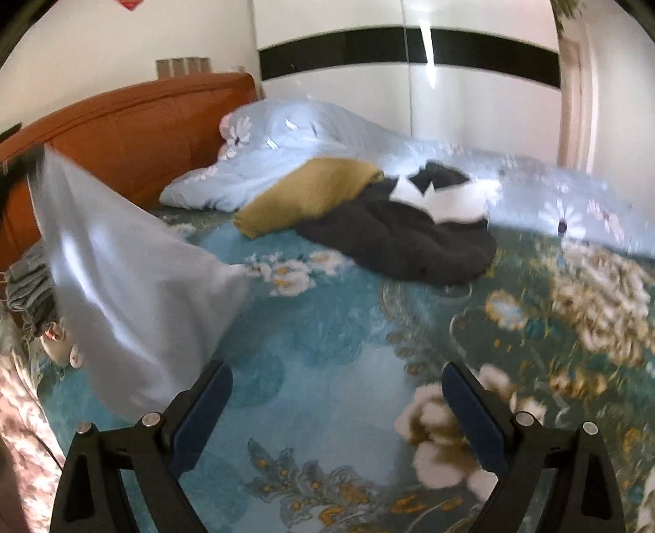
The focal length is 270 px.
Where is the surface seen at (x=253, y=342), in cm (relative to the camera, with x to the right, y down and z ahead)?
(-10.3, 10.4, 35.1)

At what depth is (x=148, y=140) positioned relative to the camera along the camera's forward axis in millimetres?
879

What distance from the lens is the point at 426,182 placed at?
22.63 inches

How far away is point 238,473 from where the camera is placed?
196 millimetres

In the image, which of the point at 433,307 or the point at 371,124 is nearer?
the point at 433,307

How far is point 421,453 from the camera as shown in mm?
197

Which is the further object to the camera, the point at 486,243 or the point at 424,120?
the point at 424,120

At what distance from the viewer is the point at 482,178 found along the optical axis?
0.675 metres

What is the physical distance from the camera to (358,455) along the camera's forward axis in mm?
206

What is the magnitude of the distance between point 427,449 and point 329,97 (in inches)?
76.57

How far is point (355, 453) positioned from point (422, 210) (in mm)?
456

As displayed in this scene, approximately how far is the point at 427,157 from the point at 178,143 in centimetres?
113.5

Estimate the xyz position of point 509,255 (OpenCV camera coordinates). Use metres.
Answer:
(0.359, -0.028, 0.445)

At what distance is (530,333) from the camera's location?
28.4 cm

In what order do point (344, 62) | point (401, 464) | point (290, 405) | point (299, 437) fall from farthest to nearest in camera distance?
point (344, 62)
point (290, 405)
point (299, 437)
point (401, 464)

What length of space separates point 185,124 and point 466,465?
1.486 metres

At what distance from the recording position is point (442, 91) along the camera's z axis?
130.6 centimetres

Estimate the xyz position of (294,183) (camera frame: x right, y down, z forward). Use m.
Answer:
(-0.078, -0.199, 0.619)

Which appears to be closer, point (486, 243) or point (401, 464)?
point (401, 464)

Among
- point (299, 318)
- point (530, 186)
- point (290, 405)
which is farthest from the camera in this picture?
point (530, 186)

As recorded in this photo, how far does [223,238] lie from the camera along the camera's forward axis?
2.150 feet

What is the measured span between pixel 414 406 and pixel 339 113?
1.179 meters

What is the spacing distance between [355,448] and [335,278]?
284mm
